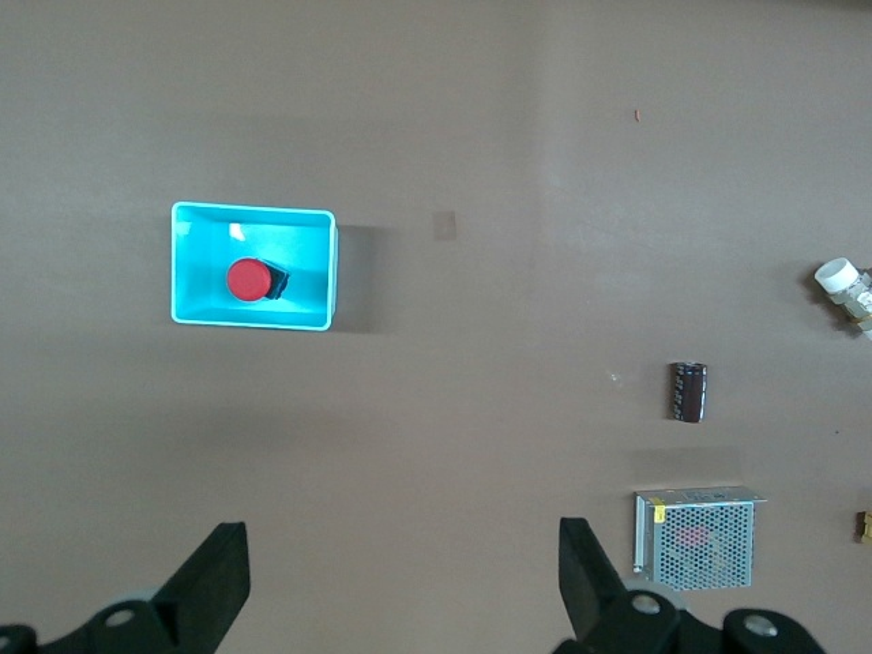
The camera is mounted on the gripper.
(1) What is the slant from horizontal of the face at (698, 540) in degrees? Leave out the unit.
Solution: 3
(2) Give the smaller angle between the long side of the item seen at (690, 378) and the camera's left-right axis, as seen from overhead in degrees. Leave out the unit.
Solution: 88
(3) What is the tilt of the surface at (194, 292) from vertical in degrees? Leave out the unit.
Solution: 7
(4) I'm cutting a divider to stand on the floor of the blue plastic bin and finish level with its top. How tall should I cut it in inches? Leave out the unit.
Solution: 2.7
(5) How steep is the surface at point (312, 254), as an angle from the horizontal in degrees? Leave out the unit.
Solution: 1
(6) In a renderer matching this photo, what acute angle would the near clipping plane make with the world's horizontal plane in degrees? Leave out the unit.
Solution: 6
